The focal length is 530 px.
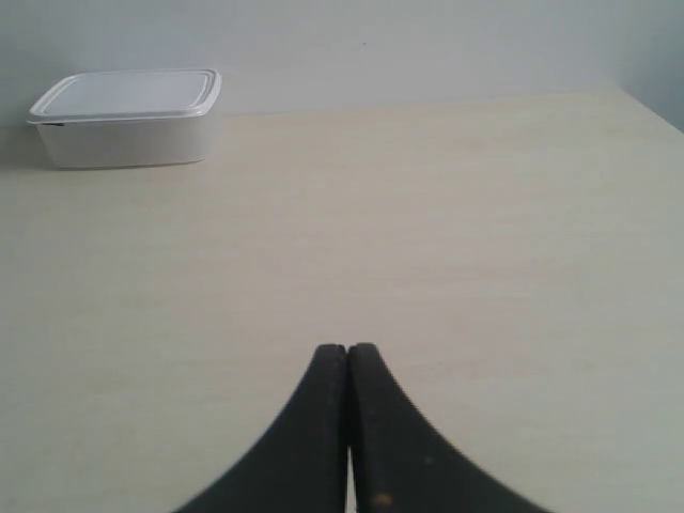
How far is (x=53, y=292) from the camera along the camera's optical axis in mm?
408

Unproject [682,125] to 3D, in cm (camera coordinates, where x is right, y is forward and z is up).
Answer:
(48.3, 75.2, 15.5)

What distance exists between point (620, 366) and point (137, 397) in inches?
11.96

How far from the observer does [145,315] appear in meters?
0.384

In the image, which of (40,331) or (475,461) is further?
(40,331)

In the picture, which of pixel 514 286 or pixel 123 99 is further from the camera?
pixel 123 99

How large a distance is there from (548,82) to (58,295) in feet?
2.014

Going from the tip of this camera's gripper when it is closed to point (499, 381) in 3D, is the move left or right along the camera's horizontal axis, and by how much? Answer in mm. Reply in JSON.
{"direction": "right", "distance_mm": 97}

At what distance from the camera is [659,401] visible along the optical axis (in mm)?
316

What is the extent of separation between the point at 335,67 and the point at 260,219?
0.872ft

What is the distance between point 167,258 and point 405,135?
31.1cm

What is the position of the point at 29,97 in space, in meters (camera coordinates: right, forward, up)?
(-0.376, 0.643, 0.166)

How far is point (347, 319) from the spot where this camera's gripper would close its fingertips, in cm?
25.7

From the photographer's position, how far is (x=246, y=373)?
339mm

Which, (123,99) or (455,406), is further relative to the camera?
(123,99)

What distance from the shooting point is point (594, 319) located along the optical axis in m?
0.371

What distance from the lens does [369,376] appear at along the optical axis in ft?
0.324

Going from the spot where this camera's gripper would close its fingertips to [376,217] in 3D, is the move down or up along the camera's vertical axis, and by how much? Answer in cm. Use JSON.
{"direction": "up", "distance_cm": 5.0}

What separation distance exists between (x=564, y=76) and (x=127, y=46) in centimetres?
54.1

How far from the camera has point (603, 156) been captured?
0.559 meters

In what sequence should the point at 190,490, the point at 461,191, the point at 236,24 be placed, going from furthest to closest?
1. the point at 236,24
2. the point at 461,191
3. the point at 190,490

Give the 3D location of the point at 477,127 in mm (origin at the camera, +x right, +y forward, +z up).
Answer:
(161, 624, 127)

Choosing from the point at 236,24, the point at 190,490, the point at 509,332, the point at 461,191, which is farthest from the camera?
the point at 236,24

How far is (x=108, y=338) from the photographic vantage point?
367mm

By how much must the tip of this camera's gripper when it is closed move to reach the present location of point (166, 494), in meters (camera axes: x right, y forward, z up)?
(-0.093, 0.157, -0.101)

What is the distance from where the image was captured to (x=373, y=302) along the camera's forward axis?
1.275 ft

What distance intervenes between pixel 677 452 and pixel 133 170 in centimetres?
52.3
